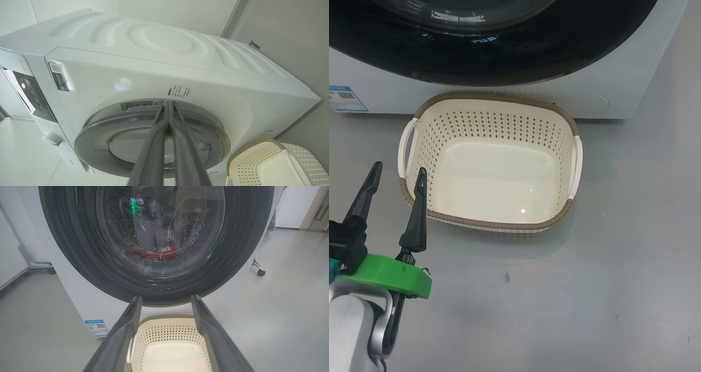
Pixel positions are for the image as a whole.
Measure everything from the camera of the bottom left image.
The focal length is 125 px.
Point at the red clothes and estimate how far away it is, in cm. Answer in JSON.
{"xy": [160, 254], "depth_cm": 41.6}
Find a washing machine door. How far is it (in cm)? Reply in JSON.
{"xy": [77, 250], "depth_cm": 26.0}
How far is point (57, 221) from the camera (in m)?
0.216
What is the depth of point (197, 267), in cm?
34.9
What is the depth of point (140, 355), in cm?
42.8
